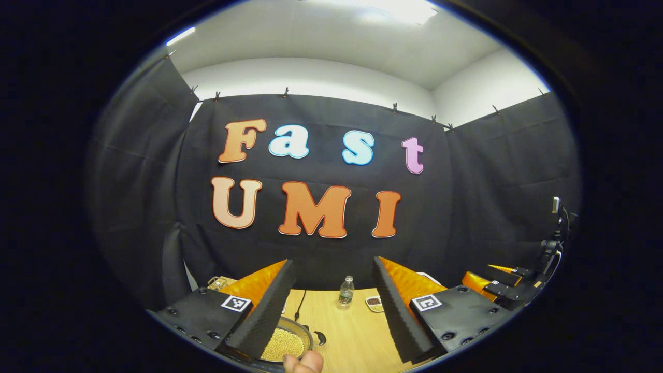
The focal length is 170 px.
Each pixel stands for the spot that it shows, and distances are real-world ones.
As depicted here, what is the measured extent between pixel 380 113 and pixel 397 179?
56.5 cm

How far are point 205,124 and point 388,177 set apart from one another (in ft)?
4.293

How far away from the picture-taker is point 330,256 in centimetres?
84.3

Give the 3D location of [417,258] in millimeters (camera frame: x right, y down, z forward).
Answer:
(594, 551, 936)

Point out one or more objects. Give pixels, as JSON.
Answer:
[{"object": "steel pot", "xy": [287, 342]}, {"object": "water bottle", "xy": [345, 292]}]

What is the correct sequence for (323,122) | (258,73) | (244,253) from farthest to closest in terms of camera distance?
(258,73) → (323,122) → (244,253)

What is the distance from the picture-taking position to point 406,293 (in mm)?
80

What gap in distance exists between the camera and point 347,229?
870 mm

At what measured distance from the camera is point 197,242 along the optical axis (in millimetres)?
741

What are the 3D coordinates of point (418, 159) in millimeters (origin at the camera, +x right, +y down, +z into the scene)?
(599, -226, 1011)

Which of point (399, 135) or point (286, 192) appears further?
point (399, 135)

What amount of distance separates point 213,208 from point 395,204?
1.092 metres

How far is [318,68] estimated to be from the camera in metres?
1.857

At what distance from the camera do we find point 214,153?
82.7 centimetres

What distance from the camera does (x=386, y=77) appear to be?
1978 mm

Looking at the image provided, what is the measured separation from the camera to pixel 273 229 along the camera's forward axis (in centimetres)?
82.4

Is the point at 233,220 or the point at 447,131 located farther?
the point at 447,131

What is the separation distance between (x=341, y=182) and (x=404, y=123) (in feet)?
2.353
